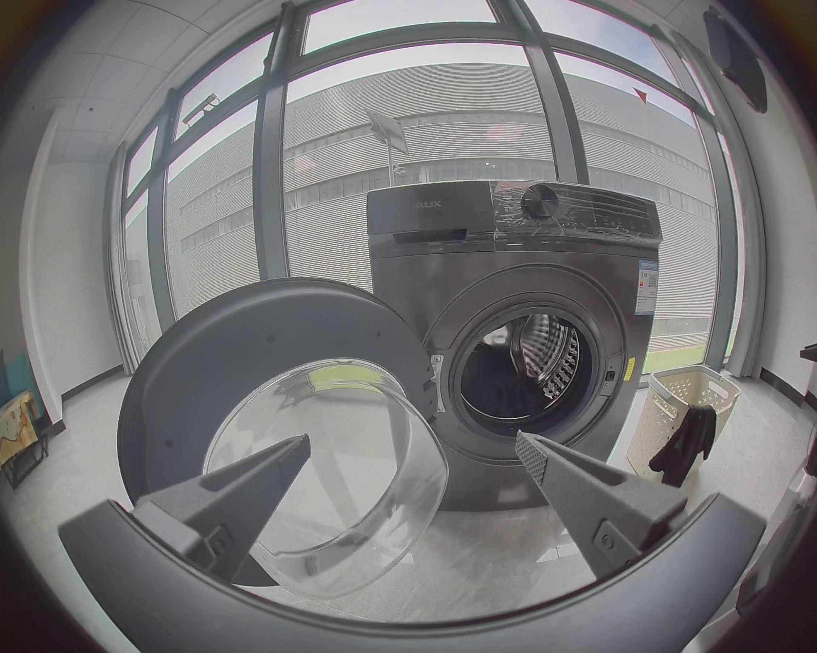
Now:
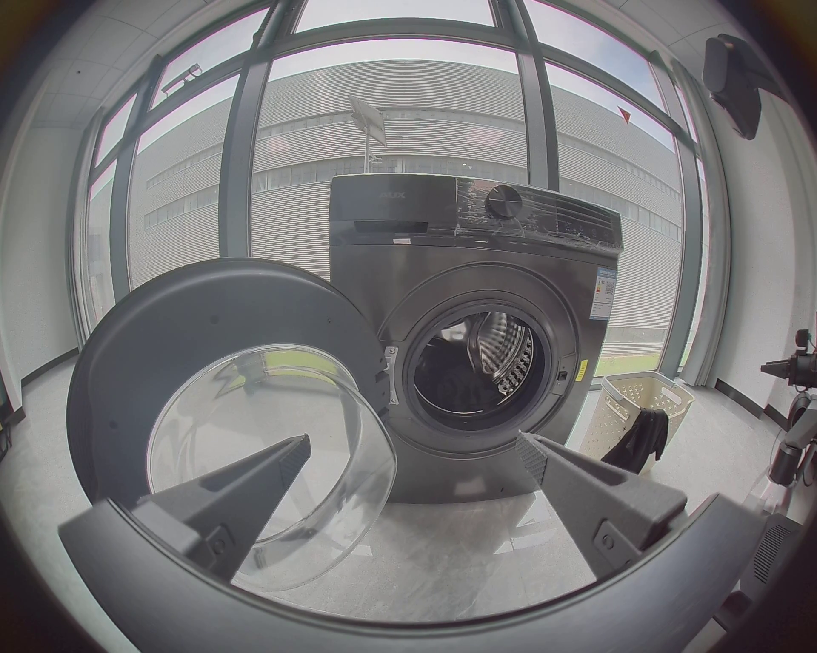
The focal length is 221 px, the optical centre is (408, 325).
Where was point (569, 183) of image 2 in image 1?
[595, 171]
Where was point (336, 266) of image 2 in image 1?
[378, 279]
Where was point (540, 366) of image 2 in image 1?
[587, 367]
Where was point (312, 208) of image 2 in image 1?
[343, 222]
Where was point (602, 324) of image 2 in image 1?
[647, 319]
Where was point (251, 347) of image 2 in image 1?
[306, 363]
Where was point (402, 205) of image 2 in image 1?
[439, 213]
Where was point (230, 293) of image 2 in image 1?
[284, 313]
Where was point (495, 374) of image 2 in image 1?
[540, 377]
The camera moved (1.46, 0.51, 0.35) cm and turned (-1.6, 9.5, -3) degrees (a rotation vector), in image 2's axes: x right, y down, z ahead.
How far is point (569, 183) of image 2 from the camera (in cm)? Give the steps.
Same point in image 1: (595, 171)
Lens distortion: too large to triangulate
Estimated depth ≈ 80.6 cm
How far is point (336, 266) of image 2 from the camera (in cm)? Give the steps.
Same point in image 1: (378, 279)
Lens distortion: small
Without the rotation = (378, 279) rotated by (1.6, -9.5, 3) degrees = (342, 268)
Parallax in x = 342 − 336 = 6 px, too small to triangulate
Estimated depth ≈ 36.9 cm
